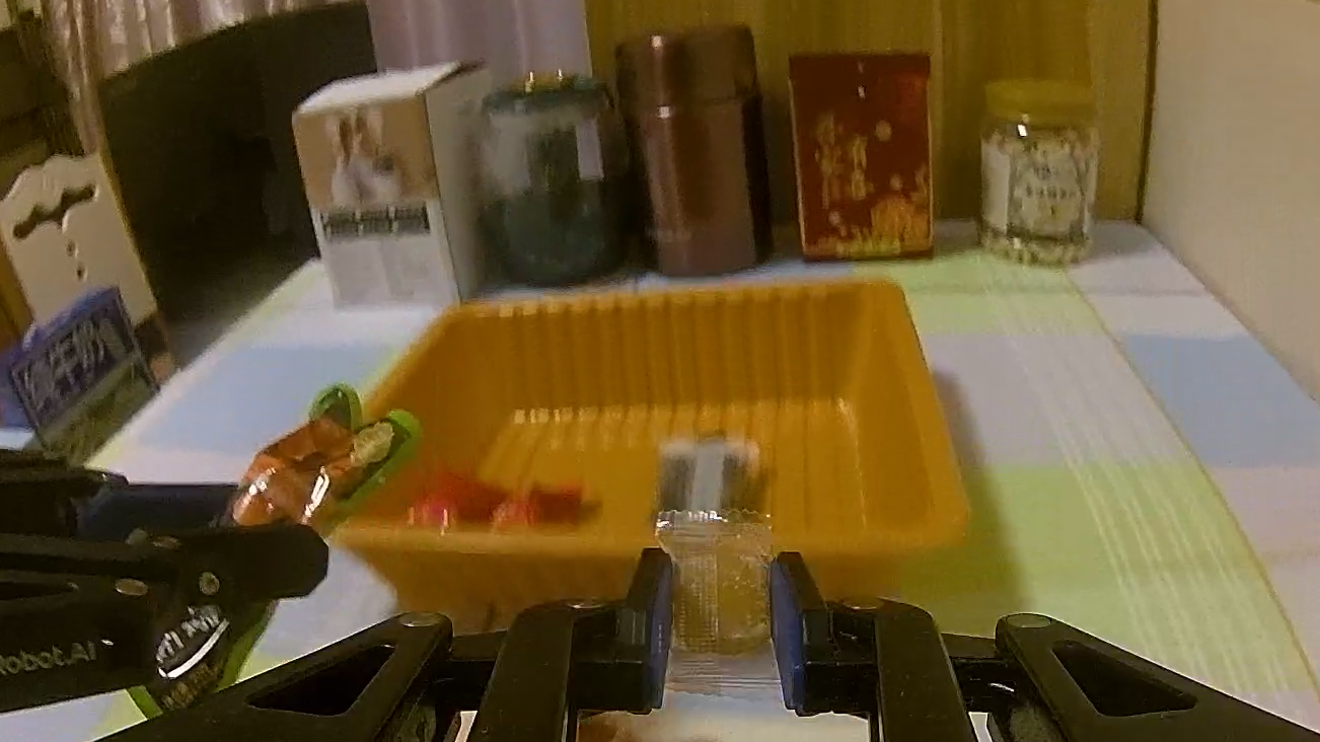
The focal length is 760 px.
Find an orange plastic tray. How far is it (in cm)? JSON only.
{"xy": [572, 388], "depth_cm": 44.0}
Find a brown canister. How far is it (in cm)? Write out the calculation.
Pixel: (690, 95)
Endpoints: (637, 159), (765, 143)
Apparent size = √((765 - 637)² + (159 - 143)²) = 129 px
True size ≈ 9.9 cm
Depth = focal length · true size / apparent size = 760 · 9.9 / 129 = 58.3 cm
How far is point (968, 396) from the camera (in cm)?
42.0
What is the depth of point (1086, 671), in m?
0.073
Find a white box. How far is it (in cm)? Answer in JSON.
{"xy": [386, 146], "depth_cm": 52.9}
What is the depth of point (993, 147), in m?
0.550
